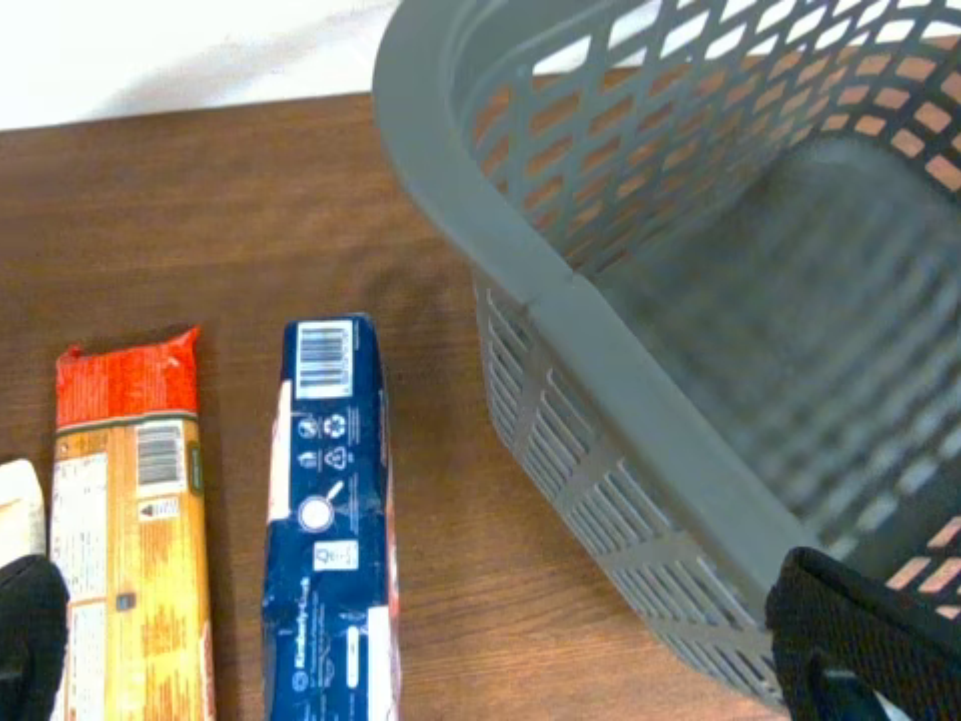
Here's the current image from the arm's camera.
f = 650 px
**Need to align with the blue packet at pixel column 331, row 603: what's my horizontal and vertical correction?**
Left 6 centimetres / down 17 centimetres.

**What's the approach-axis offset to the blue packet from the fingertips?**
Approximately 16 centimetres.

